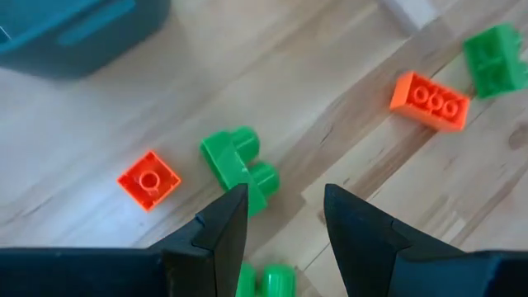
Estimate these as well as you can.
Two claims: the red-orange cube located at (149, 181) is to the left of the green block located at (492, 49), or the red-orange cube located at (149, 181) is to the right of the green block located at (492, 49), from the camera's view. Which direction appears in the true claim: left or right?

Left

To bring the green block located at (492, 49) to the middle of the view, should the image content be dragged right or left?

Left

